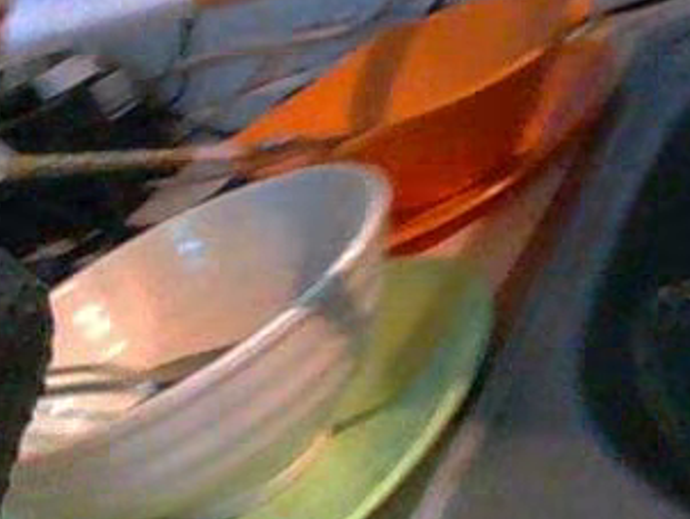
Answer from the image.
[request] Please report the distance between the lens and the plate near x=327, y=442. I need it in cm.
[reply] 28.2 centimetres.
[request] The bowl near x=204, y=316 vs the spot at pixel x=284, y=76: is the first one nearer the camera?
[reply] Yep.
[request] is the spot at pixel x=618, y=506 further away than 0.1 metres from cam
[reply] Yep.
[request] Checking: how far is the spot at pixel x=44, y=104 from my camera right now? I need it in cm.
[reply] 71.9 centimetres.
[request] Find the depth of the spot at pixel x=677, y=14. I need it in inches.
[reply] 19.9 inches.
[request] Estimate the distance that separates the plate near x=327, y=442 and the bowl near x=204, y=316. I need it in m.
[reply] 0.081 metres.
